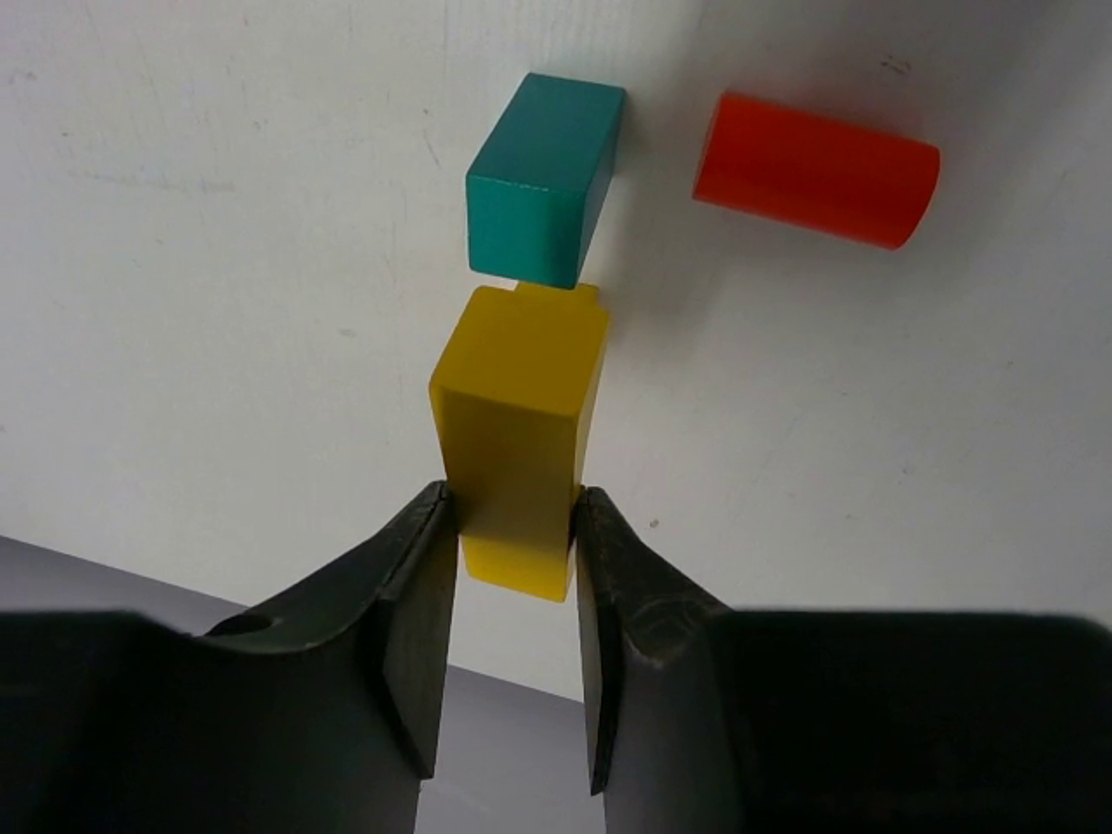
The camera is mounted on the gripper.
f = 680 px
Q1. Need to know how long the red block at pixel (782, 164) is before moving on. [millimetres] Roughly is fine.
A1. 51

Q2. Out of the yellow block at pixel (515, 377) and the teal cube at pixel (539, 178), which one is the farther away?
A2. teal cube

